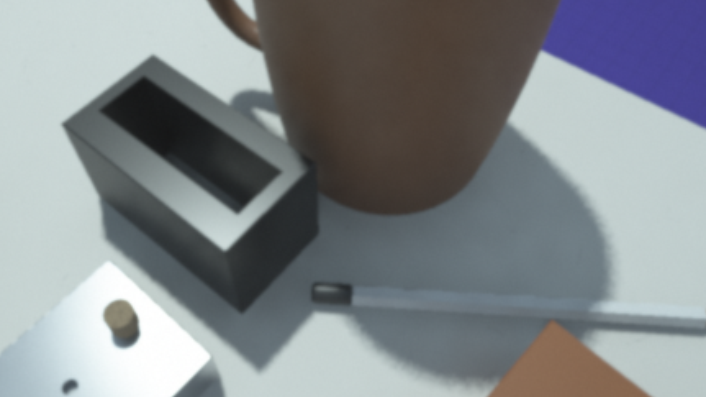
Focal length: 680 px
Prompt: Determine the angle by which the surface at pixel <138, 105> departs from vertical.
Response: 0°.

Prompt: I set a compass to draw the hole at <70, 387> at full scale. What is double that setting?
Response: 0.5 cm.

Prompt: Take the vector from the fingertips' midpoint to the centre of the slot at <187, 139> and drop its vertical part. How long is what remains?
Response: 12.7 cm.

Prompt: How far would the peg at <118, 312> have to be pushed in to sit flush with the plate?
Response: 0.8 cm.

